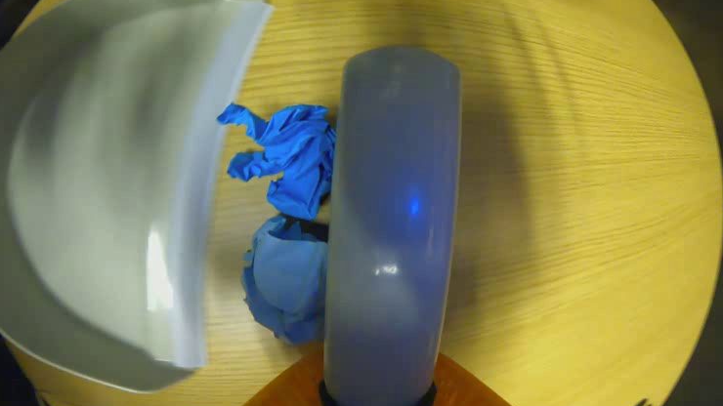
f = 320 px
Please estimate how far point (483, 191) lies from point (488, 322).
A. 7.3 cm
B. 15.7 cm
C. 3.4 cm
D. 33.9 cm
A

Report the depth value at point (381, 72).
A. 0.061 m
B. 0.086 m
B

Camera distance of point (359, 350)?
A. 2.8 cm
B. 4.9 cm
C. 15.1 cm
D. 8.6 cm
D

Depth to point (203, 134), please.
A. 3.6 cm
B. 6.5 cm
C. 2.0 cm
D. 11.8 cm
D

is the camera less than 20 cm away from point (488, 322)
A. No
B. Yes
B

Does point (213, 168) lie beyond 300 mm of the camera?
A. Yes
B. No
B

